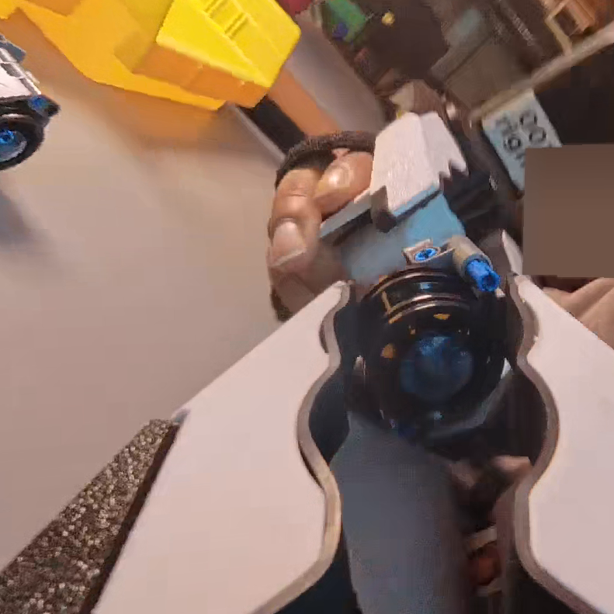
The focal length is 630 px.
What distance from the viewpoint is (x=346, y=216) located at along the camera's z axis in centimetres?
20.8

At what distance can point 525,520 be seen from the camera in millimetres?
73

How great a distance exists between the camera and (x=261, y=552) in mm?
74

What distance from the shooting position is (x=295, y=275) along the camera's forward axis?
25.3cm

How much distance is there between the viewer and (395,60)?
4975mm

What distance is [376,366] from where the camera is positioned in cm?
13.0

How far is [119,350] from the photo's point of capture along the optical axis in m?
0.26

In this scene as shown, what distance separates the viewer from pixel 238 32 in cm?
58.9

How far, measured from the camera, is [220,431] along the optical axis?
0.10m
